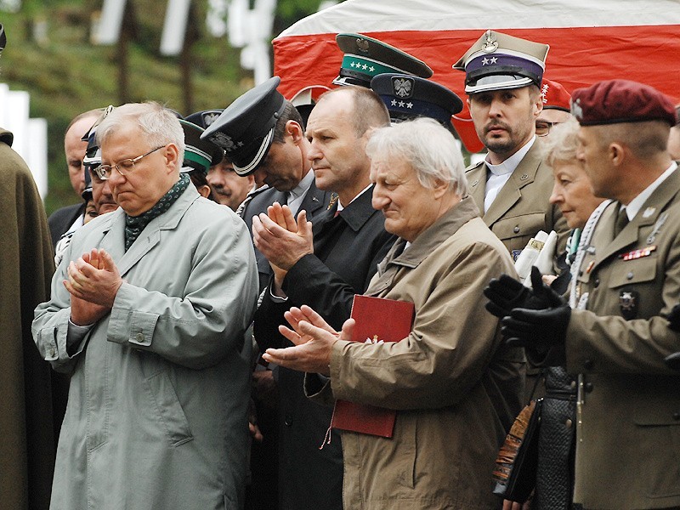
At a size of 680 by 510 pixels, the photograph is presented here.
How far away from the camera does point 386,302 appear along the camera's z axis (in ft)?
26.6

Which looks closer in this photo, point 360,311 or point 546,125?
point 360,311

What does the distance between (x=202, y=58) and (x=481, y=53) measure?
28500 mm

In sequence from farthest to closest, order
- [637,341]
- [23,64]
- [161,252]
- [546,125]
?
[23,64]
[546,125]
[161,252]
[637,341]

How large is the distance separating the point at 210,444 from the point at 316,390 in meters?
0.73

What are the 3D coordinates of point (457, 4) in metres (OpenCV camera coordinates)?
(0.70, -1.50, 13.98)

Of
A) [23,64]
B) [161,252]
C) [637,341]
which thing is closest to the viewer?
[637,341]

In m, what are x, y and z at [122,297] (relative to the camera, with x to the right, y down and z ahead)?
(-0.84, 0.17, 9.08)

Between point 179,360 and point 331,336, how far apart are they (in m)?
1.14

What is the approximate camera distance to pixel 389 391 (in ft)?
25.6

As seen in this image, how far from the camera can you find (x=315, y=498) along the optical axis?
927 centimetres

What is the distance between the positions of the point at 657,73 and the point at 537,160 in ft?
9.97

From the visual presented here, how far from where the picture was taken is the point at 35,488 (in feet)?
34.7

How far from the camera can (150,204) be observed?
9727mm

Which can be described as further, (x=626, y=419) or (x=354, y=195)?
(x=354, y=195)

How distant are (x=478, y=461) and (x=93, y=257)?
202cm

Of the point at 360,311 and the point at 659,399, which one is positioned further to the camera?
the point at 360,311

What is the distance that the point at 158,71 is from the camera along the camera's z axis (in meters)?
39.1

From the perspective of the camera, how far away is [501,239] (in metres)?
9.83

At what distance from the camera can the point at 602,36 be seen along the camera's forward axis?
13.3 metres

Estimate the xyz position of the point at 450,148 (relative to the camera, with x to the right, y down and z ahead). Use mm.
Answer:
(397, -382, 8359)

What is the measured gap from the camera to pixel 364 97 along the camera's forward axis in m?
10.1

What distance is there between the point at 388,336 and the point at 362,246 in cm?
144
